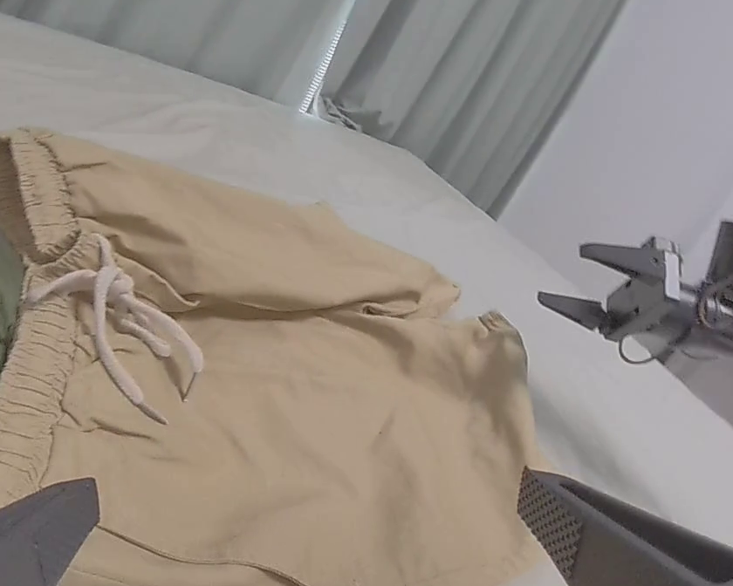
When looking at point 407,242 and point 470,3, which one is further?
point 470,3

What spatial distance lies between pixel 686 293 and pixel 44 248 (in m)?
0.493

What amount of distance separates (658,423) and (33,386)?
2.699 feet

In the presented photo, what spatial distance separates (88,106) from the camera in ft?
1.637

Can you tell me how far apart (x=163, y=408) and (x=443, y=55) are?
5.717 ft

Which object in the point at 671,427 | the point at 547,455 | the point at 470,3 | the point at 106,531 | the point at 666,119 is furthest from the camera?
the point at 666,119

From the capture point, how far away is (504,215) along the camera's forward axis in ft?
7.816

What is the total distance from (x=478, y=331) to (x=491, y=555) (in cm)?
26.3

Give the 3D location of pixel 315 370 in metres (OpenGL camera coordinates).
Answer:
(-0.036, -0.056, -0.322)

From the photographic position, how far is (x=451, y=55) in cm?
161.3

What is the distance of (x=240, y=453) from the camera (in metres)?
0.242

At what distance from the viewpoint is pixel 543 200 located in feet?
7.451

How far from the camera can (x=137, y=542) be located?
5.99 inches

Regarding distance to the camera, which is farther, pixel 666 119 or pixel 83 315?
pixel 666 119

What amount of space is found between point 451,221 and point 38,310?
92.9 cm

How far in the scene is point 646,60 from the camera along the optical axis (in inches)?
74.48

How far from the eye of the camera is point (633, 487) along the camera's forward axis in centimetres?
46.2

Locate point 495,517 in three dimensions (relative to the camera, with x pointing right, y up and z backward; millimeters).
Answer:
(96, -163, -312)

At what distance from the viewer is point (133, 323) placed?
0.233 m

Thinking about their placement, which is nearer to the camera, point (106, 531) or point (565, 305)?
point (106, 531)

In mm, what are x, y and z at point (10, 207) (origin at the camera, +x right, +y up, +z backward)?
(-229, 53, -235)

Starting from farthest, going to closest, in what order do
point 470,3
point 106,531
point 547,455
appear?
point 470,3
point 547,455
point 106,531

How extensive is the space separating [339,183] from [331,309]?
18.68 inches
